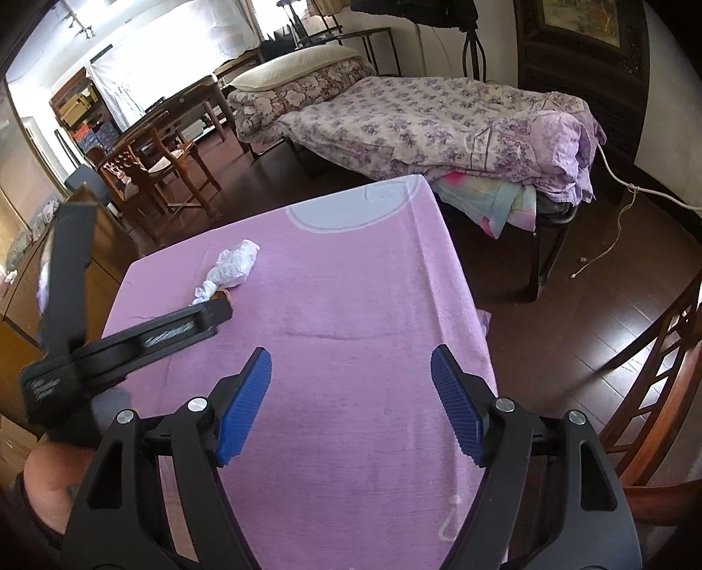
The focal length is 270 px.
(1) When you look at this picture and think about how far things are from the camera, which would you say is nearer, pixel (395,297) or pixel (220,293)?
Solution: Pixel (395,297)
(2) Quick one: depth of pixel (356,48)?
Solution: About 1233 mm
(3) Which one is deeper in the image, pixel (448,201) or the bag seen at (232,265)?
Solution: Pixel (448,201)
